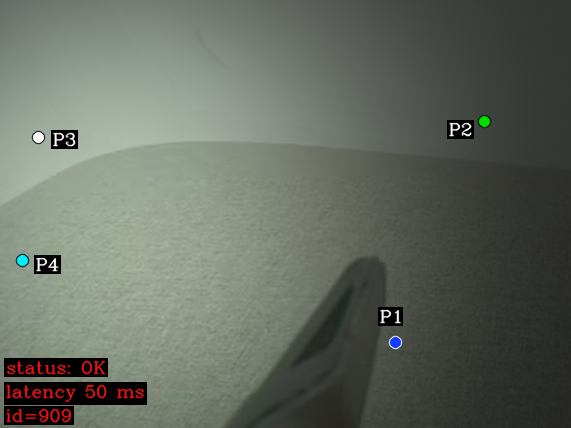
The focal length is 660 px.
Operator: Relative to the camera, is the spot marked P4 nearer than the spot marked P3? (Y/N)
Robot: Y.
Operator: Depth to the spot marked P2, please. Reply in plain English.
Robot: Estimated at 58.1 cm.
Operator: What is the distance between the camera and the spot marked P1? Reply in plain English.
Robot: The spot marked P1 sits about 26.7 cm away.
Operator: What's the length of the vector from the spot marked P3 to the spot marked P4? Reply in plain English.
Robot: That's roughly 41.2 cm.
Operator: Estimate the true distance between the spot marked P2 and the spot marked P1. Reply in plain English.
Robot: Straight line: 36.9 cm.
